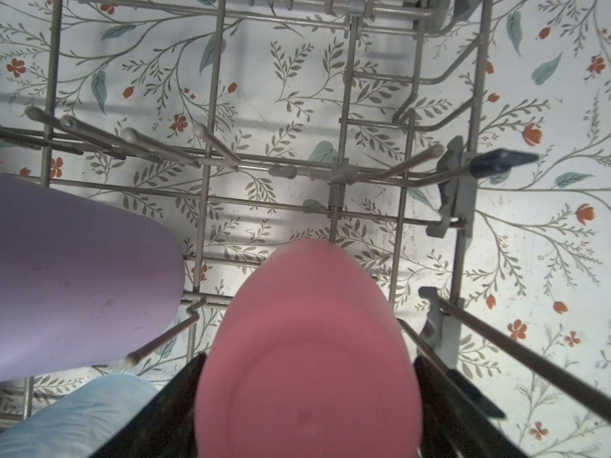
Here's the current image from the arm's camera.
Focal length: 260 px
What's the straight distance from the pink cup seen at column 311, row 357 over to point column 430, row 105? (Unit: centimetres) No need to be exact.

approx. 21 cm

How far is point column 21, row 399 located from point column 159, row 193? (Unit: centimetres) No need to be exact.

approx. 20 cm

How far does the camera sit from the pink cup seen at column 311, row 357? (Unit: centimetres) No need to be exact.

approx. 6 cm

Find the depth of point column 342, row 370. (Unit: centimetres) No need to be exact.

approx. 6 cm

